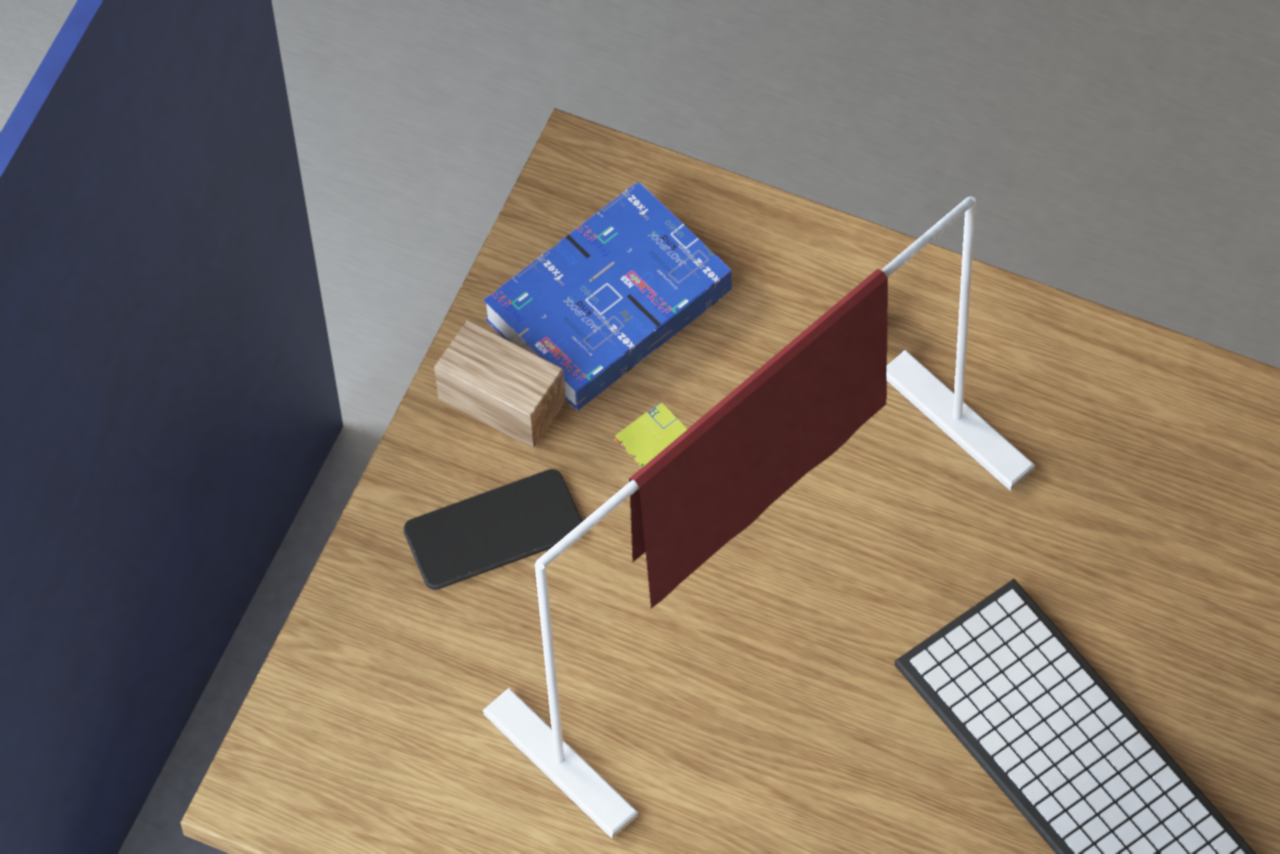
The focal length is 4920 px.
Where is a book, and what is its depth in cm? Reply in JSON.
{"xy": [610, 293], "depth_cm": 434.6}
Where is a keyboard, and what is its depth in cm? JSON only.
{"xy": [1059, 736], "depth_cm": 415.3}
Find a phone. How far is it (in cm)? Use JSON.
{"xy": [492, 529], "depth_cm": 426.8}
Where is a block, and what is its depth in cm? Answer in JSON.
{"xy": [500, 383], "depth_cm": 427.6}
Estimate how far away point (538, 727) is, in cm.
417.2
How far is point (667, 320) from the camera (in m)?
4.332
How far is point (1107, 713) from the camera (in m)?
4.159
